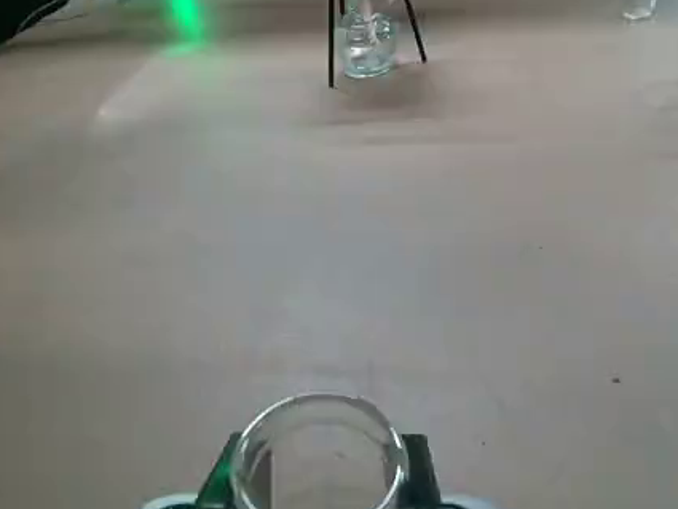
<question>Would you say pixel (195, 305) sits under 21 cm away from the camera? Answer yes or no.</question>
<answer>No.</answer>
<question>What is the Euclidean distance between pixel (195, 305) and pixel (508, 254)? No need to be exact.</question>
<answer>21 cm.</answer>
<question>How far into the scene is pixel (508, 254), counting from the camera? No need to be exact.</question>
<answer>41 cm.</answer>
